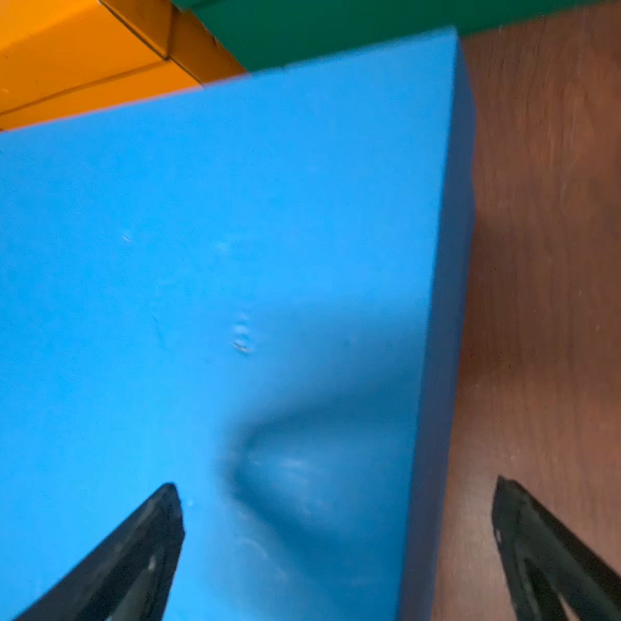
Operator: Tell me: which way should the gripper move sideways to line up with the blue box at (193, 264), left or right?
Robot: Left.
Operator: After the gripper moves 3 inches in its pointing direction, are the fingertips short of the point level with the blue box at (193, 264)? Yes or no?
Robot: No.
